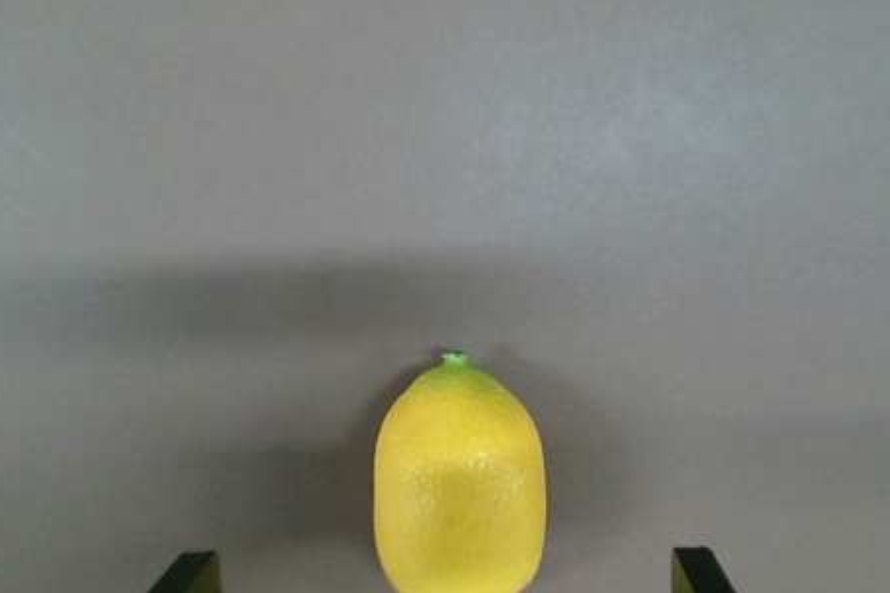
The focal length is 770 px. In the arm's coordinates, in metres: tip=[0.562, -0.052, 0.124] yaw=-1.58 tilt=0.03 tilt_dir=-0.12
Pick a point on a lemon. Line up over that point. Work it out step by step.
Lemon: pixel (461, 477)
Where the gripper would land: (461, 451)
Error right in the image ≈ 0.000 m
Error up in the image ≈ -0.008 m
Image right, in the arm's axes = (cos(yaw), sin(yaw)) = (cos(-1.58), sin(-1.58)) = (-0.009, -1.000)
Image up, in the arm's axes = (-sin(yaw), cos(yaw)) = (1.000, -0.009)
Move = error right × image right + error up × image up = 0.000 × (-0.009, -1.000) + (-0.008) × (1.000, -0.009) = (-0.008, 0.000) m
New position = tip + move = (0.562, -0.052) + (-0.008, 0.000) = (0.554, -0.052) m
Length of the move = √((-0.008)² + 0.000²) = 0.008 m
Lined up before moving (within 0.02 m)? 0.008 < 0.02, so yes
